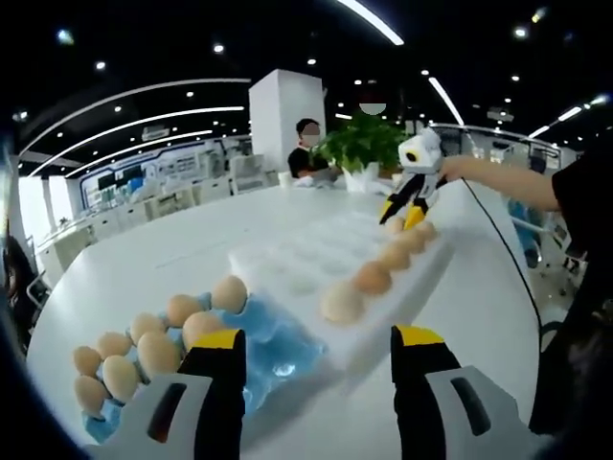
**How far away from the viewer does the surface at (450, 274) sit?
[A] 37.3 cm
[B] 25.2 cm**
B

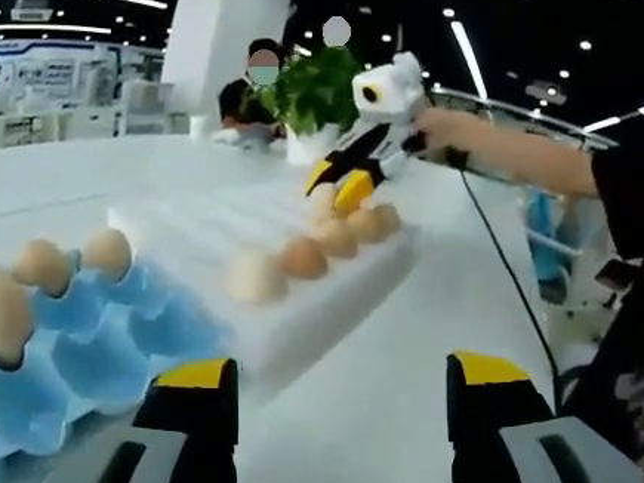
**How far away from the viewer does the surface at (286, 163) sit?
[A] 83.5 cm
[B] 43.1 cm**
A

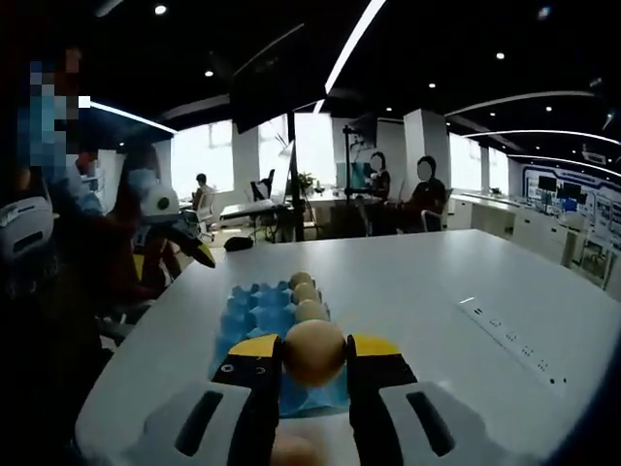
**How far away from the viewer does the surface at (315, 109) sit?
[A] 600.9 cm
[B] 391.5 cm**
B

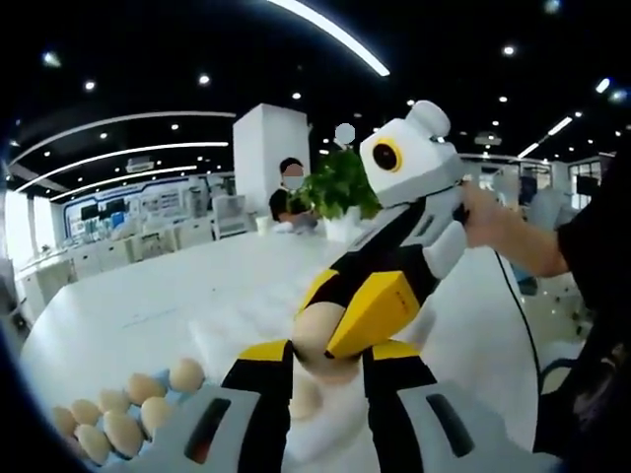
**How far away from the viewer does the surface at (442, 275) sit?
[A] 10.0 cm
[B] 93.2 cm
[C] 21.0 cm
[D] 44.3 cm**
A

